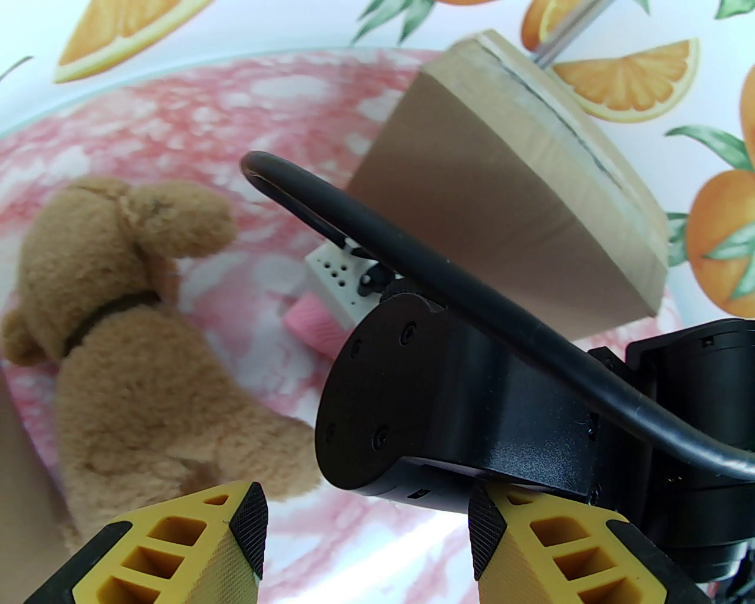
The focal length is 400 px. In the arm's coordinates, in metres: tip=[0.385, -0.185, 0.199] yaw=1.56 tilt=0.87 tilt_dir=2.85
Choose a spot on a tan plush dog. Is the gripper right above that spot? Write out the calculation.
Tan plush dog: at (156, 424)
Going straight down, the gripper lands at: (346, 487)
Offset right in the picture ≈ -0.060 m
Offset up in the picture ≈ 0.013 m
Picture right, in the arm's axes = (cos(yaw), sin(yaw)) = (cos(1.56), sin(1.56)) = (0.011, 1.000)
Picture up, in the arm's axes = (-sin(yaw), cos(yaw)) = (-1.000, 0.011)
Move = offset right × picture right + offset up × picture up = -0.060 × (0.011, 1.000) + 0.013 × (-1.000, 0.011) = (-0.014, -0.060) m
Target = tip + move = (0.385, -0.185) + (-0.014, -0.060) = (0.371, -0.245) m
Distance to move = √((-0.014)² + (-0.060)²) = 0.062 m
Lined up (within 0.02 m)? 0.062 ≥ 0.02, so no
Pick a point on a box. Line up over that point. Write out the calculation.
Box: at (486, 162)
Going straight down, the gripper lands at: (346, 487)
Offset right in the picture ≈ 0.105 m
Offset up in the picture ≈ 0.170 m
Picture right, in the arm's axes = (cos(yaw), sin(yaw)) = (cos(1.56), sin(1.56)) = (0.011, 1.000)
Picture up, in the arm's axes = (-sin(yaw), cos(yaw)) = (-1.000, 0.011)
Move = offset right × picture right + offset up × picture up = 0.105 × (0.011, 1.000) + 0.170 × (-1.000, 0.011) = (-0.169, 0.107) m
Target = tip + move = (0.385, -0.185) + (-0.169, 0.107) = (0.216, -0.078) m
Distance to move = √((-0.169)² + 0.107²) = 0.200 m
Already lined up (within 0.02 m)? 0.200 ≥ 0.02, so no
